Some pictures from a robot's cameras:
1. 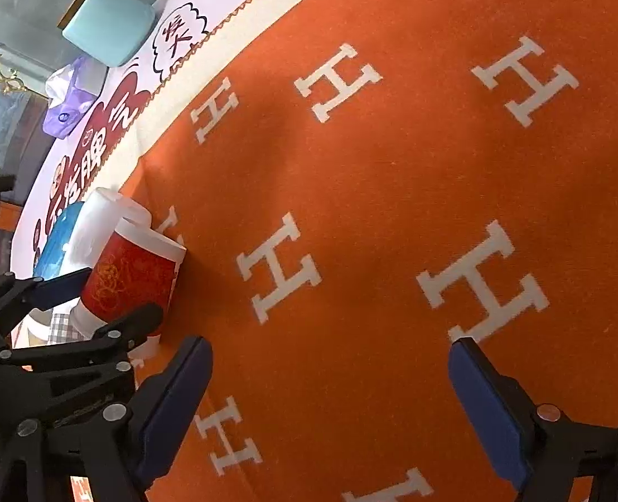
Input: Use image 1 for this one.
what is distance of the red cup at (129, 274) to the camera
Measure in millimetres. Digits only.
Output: 193
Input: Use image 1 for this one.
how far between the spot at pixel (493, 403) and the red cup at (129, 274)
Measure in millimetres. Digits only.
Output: 201
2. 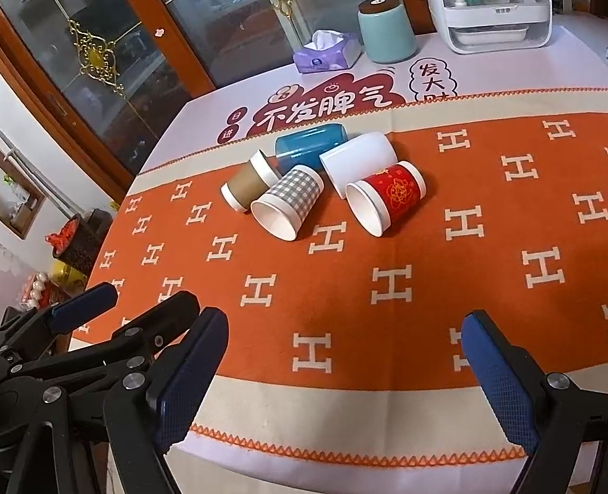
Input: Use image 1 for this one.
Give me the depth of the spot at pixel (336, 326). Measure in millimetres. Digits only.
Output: 170
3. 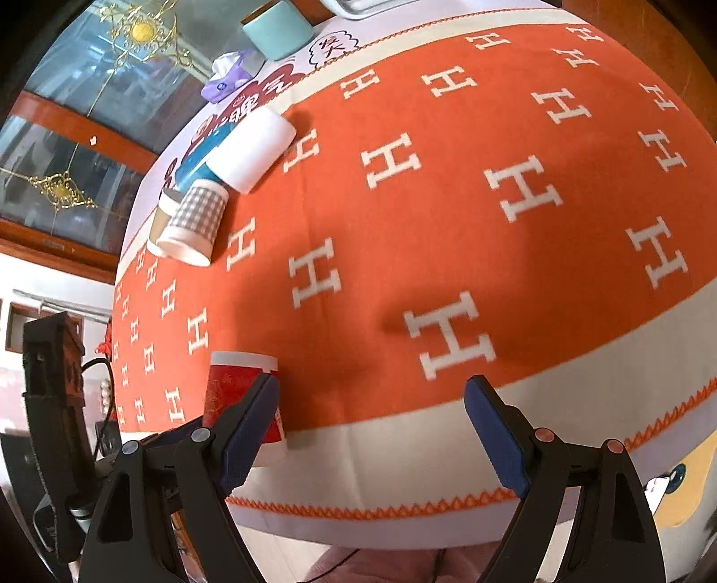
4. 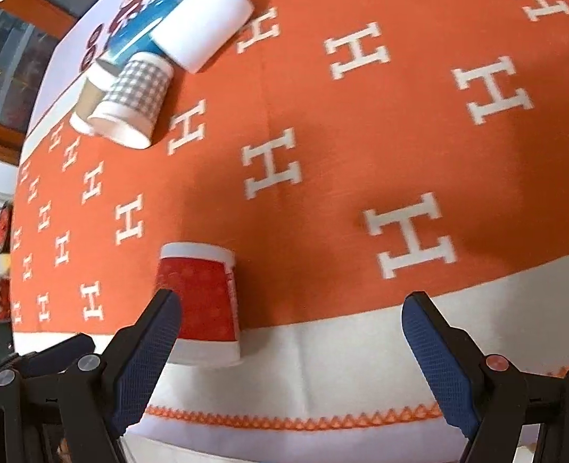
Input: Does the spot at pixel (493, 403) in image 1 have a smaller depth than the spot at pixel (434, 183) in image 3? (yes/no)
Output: Yes.
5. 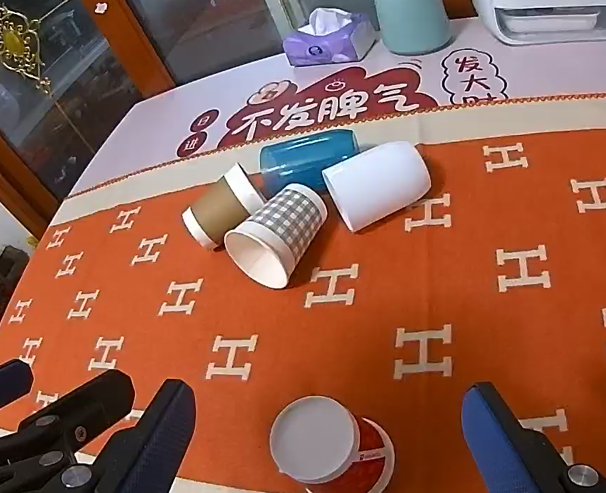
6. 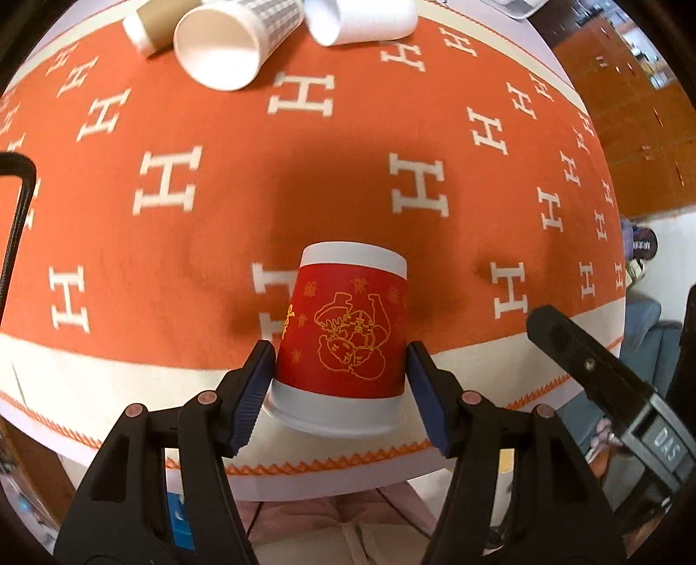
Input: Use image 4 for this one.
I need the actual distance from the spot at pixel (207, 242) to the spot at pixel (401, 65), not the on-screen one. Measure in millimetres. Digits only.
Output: 208
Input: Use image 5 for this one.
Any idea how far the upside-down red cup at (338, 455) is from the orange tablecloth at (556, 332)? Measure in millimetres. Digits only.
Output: 201
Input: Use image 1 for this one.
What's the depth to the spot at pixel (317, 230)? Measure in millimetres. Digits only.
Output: 186
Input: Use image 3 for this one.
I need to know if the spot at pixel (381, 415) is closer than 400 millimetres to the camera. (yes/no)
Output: Yes.
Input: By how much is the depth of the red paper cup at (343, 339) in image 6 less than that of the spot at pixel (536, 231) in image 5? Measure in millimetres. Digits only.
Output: 260
